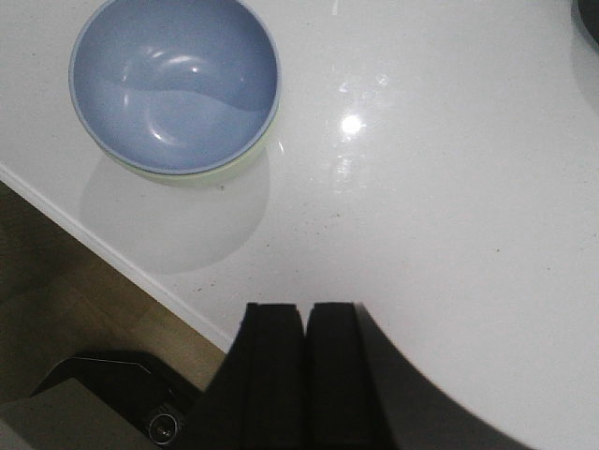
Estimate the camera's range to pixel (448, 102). roughly 38.4 cm
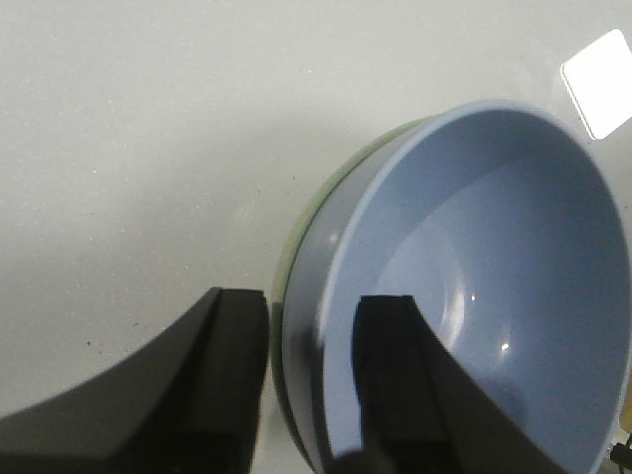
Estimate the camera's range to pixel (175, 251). roughly 18.7 cm
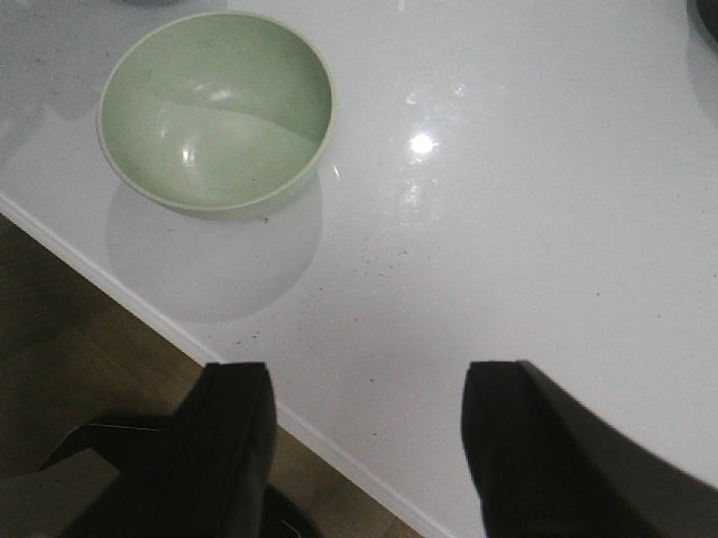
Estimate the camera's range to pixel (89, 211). roughly 35.3 cm
